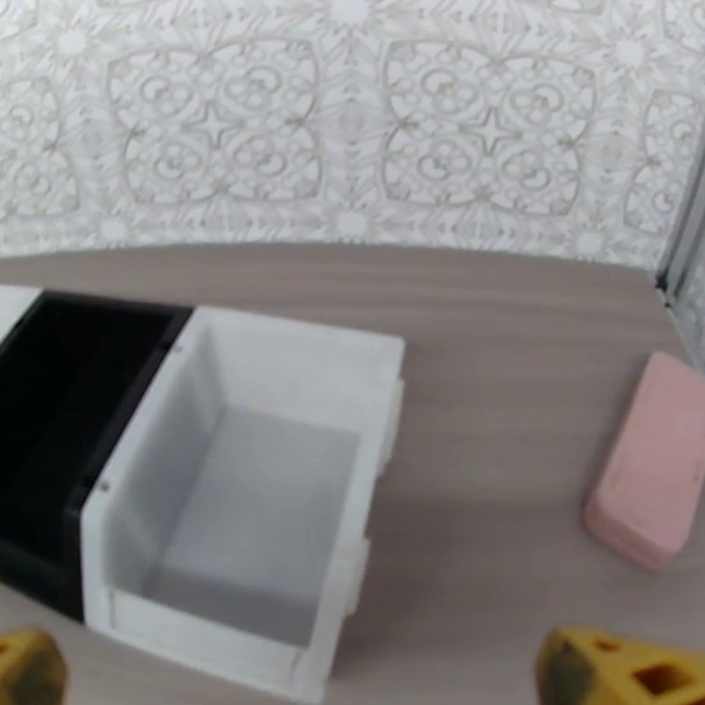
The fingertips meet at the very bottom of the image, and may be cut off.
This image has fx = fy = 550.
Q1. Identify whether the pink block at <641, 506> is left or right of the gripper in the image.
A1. right

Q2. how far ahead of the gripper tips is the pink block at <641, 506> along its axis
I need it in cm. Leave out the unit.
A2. 15.0

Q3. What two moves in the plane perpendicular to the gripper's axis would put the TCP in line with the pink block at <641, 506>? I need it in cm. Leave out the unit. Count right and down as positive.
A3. 19.4, 9.1

